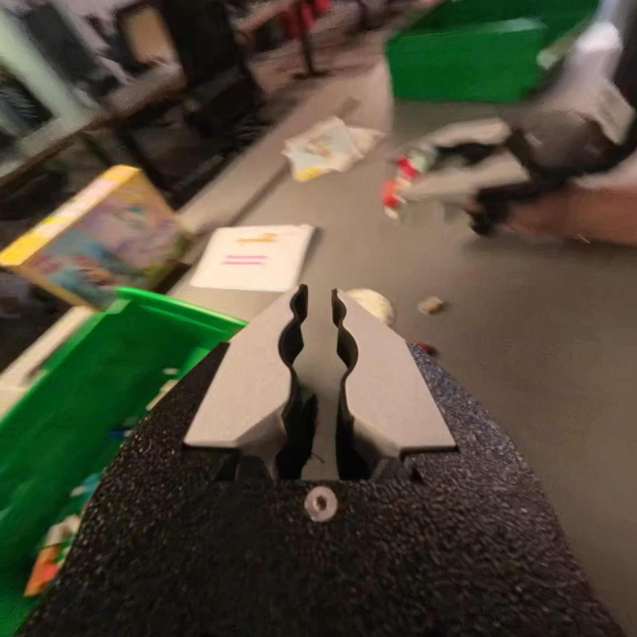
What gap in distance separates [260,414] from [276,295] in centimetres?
30.2

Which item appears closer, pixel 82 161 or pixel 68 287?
pixel 68 287

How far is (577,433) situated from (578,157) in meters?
0.215

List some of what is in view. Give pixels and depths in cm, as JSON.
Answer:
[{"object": "green bin", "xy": [103, 361], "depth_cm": 28.8}]

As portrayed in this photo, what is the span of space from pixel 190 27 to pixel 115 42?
8.422 feet

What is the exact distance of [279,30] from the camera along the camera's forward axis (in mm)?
4224

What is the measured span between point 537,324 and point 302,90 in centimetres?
369.5

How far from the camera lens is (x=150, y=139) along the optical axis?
349.0 cm

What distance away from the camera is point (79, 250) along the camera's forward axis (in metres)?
0.352

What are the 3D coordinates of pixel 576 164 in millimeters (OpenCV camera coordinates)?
(202, -120, 209)

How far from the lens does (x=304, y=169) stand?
1.718 feet

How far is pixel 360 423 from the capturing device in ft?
0.225

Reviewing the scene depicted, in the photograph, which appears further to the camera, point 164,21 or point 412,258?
point 164,21

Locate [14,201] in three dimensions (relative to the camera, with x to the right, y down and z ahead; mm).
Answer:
(-2185, -843, 1920)

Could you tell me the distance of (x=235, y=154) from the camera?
2.460 metres

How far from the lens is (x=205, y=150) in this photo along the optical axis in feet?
9.066

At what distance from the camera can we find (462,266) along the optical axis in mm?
311

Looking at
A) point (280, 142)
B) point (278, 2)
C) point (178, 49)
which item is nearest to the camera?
point (280, 142)
